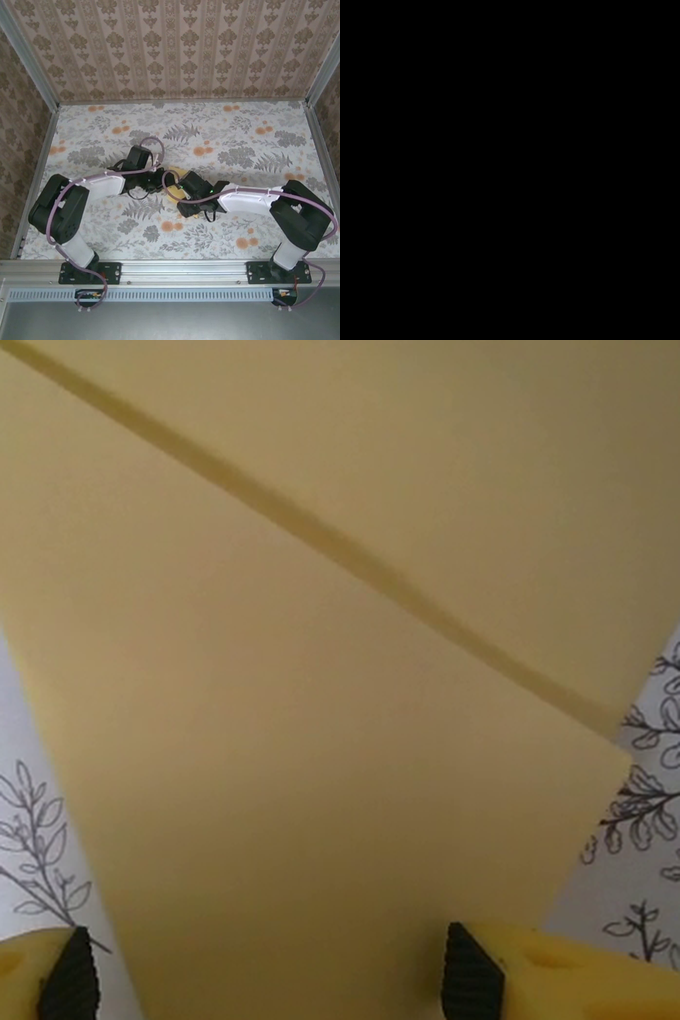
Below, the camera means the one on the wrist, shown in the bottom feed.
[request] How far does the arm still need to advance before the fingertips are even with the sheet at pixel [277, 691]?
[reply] 0.027 m.
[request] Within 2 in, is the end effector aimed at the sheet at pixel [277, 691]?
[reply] Yes.
